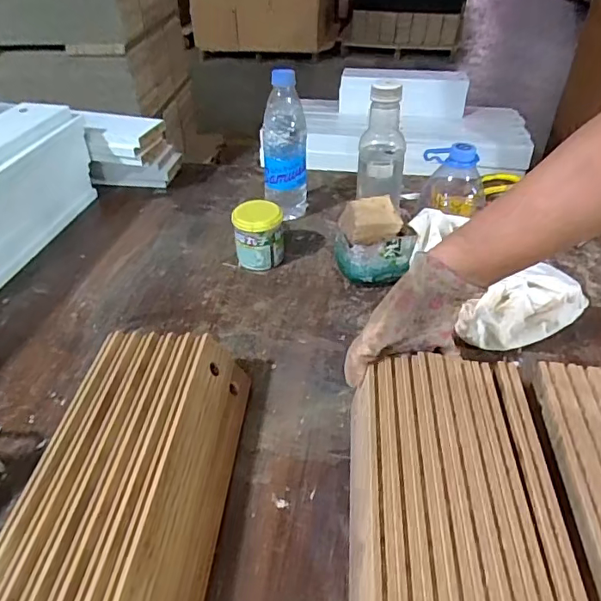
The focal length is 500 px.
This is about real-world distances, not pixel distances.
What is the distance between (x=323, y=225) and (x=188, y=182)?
266 millimetres

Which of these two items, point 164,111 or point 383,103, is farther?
point 164,111

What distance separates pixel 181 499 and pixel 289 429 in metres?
0.130

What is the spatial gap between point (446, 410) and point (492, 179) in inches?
20.50

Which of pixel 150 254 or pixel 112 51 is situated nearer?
pixel 150 254

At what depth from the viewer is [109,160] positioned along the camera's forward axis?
0.791m

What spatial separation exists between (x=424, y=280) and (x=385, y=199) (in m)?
0.217

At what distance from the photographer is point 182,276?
0.666 metres

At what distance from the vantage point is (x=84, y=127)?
767mm

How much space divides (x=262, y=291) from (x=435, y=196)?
26.5 cm

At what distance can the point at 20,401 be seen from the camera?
1.686ft

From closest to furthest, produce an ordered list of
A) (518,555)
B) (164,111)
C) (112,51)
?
(518,555), (112,51), (164,111)

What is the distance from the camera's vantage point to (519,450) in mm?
376

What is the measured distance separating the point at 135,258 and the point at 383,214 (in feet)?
1.143

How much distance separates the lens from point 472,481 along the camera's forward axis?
0.358 metres

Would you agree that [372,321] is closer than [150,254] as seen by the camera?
Yes

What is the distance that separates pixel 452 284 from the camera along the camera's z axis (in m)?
0.407

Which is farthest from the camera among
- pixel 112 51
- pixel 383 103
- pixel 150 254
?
pixel 112 51

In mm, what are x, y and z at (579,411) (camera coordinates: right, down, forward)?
(223, 89, 398)

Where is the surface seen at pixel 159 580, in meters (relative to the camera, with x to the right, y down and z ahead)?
(-0.094, 0.187, 0.339)

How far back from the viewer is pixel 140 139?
2.499 ft

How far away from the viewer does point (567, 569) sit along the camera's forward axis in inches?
12.22

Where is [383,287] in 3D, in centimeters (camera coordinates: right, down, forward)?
(10.5, -1.7, 63.1)
